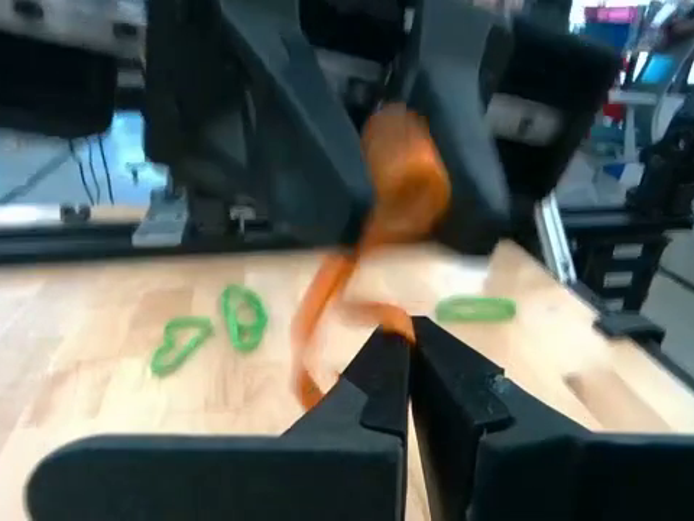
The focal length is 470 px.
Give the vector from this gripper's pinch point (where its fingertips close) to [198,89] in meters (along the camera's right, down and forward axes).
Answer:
(-0.049, -0.061, 0.003)

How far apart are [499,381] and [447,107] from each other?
52mm

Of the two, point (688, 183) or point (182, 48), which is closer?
point (182, 48)

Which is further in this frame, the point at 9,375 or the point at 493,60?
the point at 9,375

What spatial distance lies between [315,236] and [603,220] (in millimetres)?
627

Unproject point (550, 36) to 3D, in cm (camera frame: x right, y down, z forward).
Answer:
(6.3, -7.0, 14.3)

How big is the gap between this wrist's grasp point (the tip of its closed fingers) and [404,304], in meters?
0.33

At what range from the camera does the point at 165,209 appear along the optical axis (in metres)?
0.57

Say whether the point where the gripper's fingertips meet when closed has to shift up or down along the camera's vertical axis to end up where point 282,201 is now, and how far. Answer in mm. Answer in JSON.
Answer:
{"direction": "up", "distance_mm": 30}

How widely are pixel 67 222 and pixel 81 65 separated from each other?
501 millimetres

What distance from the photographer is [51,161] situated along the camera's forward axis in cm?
364.9

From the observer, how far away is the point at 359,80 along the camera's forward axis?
0.445 ft

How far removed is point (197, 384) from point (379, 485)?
0.33 m

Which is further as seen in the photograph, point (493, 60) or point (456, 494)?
point (493, 60)

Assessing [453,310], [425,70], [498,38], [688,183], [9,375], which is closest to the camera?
[425,70]

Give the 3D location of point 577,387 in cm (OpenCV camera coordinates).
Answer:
(17.2, 9.4, 34.0)

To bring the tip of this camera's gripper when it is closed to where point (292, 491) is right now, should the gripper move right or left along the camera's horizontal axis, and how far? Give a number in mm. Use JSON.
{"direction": "left", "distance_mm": 18}

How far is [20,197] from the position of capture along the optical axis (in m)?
2.90

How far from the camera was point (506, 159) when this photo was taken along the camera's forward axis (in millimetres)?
174

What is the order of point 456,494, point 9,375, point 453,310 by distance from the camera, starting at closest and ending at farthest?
point 456,494 < point 9,375 < point 453,310

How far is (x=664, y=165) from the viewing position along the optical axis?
0.59 meters

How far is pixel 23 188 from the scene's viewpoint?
3.04 metres

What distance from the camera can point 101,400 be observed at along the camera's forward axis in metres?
0.32

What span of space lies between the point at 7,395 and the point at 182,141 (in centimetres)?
30.4

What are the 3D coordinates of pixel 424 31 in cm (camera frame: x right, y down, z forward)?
(1.8, -5.3, 10.9)

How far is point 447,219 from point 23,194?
3.54 metres

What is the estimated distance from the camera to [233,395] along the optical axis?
1.071ft
